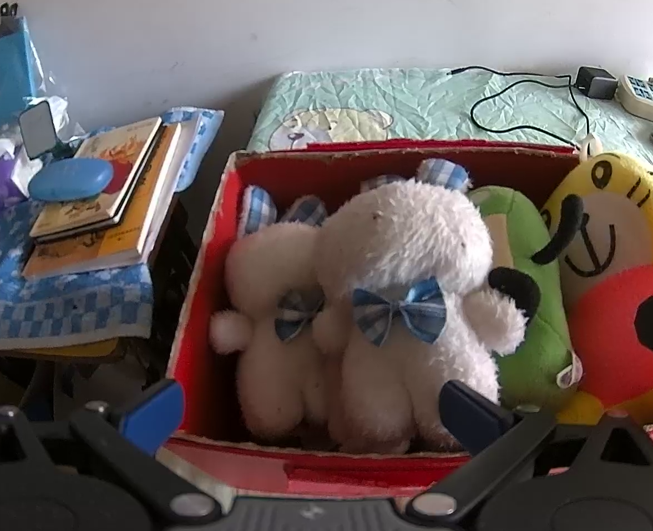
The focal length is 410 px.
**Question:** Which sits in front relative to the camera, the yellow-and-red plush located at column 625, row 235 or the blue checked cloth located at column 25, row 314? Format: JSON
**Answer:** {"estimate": "yellow-and-red plush"}

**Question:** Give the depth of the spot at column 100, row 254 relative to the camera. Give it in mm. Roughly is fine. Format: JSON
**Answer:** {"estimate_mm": 405}

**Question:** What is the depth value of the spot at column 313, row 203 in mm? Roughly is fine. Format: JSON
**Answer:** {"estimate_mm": 285}

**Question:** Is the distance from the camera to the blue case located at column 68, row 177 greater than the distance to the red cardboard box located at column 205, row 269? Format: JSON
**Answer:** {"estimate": true}

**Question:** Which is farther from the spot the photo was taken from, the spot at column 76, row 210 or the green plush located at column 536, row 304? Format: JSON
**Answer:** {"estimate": "spot at column 76, row 210"}

